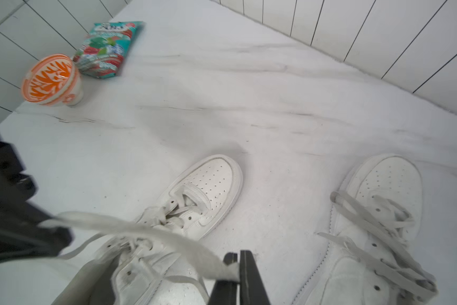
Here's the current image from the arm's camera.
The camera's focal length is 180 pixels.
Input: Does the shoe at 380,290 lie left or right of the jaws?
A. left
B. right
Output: B
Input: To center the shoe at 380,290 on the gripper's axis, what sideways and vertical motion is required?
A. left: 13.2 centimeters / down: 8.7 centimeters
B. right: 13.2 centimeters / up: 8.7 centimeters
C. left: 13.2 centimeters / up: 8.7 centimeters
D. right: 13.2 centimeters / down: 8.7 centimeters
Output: D
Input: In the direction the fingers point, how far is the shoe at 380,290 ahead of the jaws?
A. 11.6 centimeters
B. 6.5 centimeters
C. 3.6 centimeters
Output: C
